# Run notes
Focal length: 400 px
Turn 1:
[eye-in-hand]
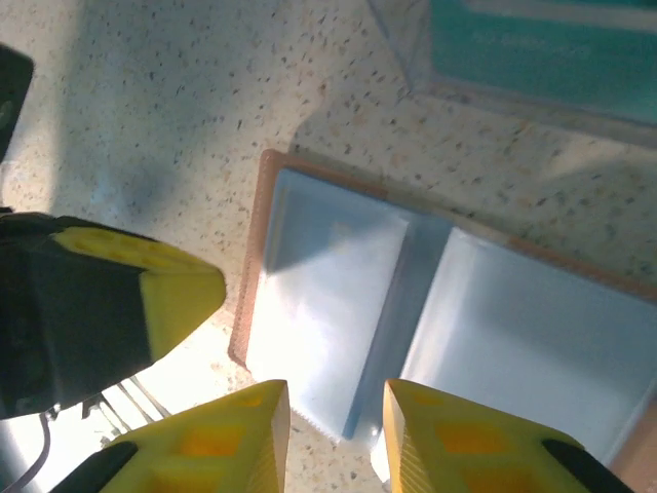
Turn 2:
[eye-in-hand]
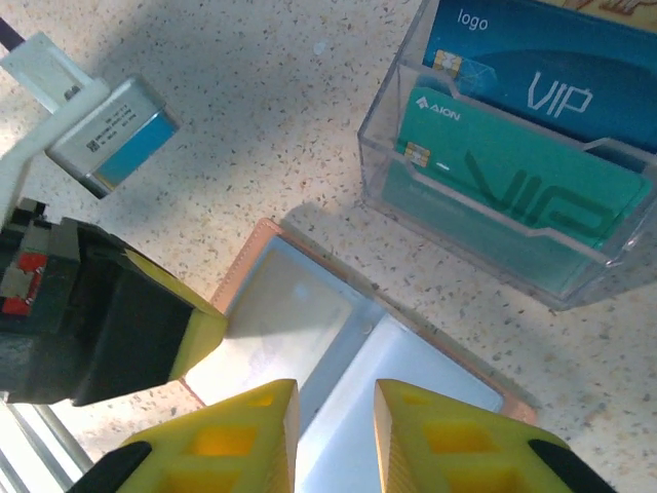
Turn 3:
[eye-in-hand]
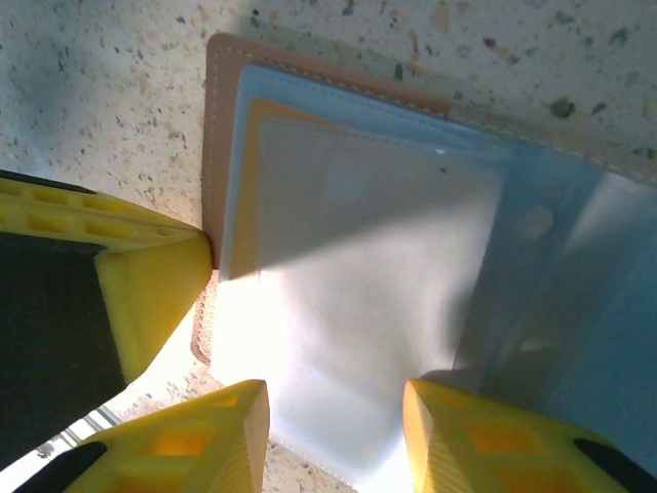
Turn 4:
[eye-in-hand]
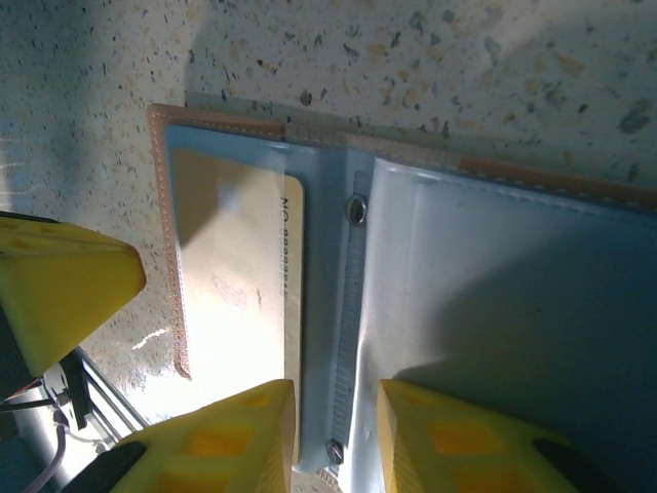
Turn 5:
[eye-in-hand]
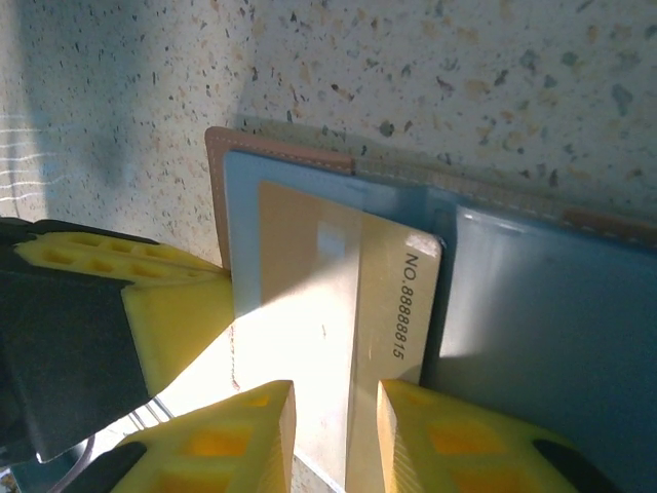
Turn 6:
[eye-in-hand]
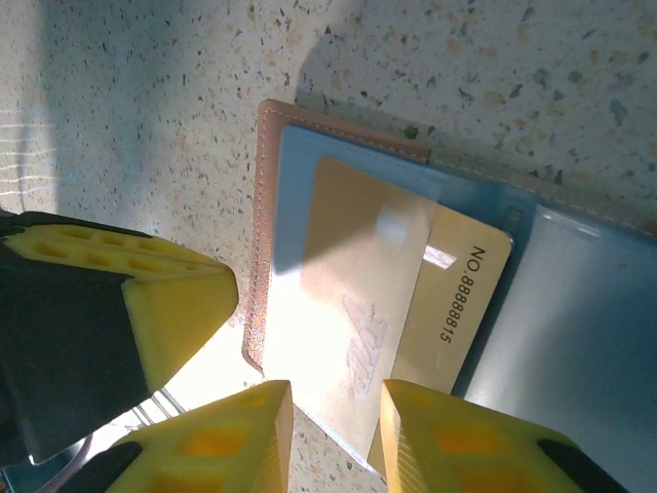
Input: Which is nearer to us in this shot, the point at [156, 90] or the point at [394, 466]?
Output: The point at [394, 466].
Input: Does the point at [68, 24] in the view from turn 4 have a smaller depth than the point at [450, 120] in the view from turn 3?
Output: No.
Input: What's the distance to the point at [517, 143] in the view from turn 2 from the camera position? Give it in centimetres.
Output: Roughly 14.3 centimetres.
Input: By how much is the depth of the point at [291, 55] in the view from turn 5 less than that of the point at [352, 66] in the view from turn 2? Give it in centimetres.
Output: 11.8 centimetres.
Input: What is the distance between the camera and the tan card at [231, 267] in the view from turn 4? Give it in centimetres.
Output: Roughly 11.1 centimetres.
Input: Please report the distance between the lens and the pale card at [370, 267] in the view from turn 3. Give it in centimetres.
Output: Roughly 8.9 centimetres.
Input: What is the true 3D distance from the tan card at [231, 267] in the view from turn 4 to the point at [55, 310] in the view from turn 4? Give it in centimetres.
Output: Roughly 4.9 centimetres.
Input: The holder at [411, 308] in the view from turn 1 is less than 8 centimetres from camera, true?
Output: No.
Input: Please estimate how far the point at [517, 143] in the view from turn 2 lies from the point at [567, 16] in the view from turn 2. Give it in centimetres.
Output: Roughly 4.1 centimetres.
